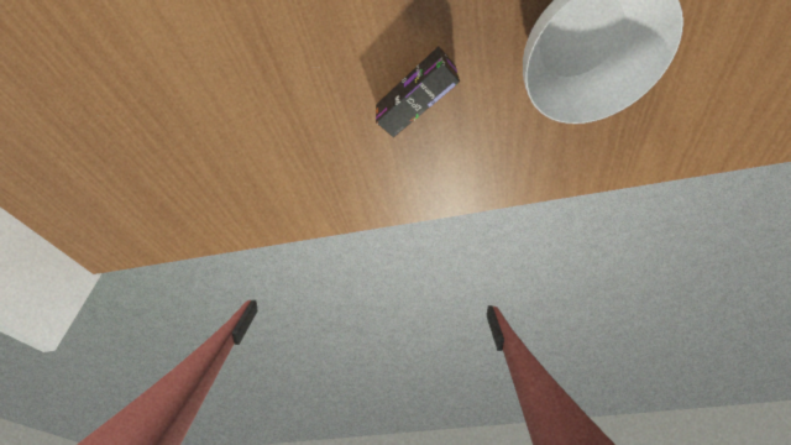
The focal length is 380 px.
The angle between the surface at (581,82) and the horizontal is 41°.
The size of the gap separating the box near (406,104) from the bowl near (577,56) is 6 centimeters.
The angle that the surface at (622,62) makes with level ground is 47°.
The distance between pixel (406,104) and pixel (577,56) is 18 centimeters.
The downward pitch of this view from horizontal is 43°.
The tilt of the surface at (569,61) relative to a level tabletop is 0°.
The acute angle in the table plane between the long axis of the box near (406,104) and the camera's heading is 47°.
